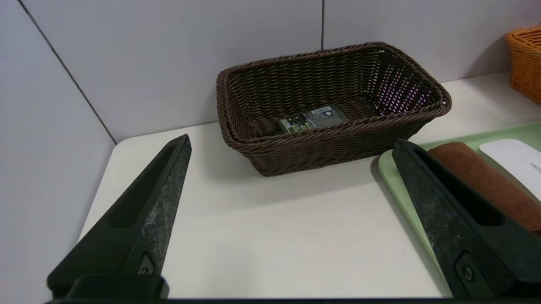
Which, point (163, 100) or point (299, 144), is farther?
point (163, 100)

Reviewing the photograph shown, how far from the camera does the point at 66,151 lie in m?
0.38

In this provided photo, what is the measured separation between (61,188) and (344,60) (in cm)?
46.7

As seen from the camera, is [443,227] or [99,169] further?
[99,169]

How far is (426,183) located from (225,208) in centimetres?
31.2

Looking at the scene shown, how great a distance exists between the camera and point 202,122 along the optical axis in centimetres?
51.9

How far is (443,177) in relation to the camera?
93 mm

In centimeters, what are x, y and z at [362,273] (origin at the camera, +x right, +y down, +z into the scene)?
(10.3, 13.5, 29.6)

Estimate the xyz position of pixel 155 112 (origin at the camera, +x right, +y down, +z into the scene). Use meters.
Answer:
(-0.203, -0.068, 0.490)

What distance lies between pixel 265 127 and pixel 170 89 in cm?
17.5

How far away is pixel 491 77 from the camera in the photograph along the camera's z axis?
0.54m

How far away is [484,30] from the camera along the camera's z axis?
49.5 cm

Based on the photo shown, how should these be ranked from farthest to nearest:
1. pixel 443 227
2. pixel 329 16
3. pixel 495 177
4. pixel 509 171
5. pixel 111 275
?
pixel 329 16
pixel 509 171
pixel 495 177
pixel 443 227
pixel 111 275

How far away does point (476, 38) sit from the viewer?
50.2 centimetres

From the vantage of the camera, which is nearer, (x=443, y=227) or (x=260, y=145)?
(x=443, y=227)

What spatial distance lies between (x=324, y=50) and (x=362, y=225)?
29.2 centimetres

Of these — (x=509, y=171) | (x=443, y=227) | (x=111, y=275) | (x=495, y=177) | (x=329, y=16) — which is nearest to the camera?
(x=111, y=275)

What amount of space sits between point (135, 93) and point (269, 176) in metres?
0.27

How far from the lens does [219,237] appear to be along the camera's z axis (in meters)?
0.35

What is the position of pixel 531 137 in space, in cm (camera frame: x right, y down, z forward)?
(39.3, -1.9, 40.3)

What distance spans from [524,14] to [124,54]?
2.275 ft

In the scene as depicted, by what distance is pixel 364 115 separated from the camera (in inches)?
18.67

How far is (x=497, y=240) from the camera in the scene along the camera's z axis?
0.07m
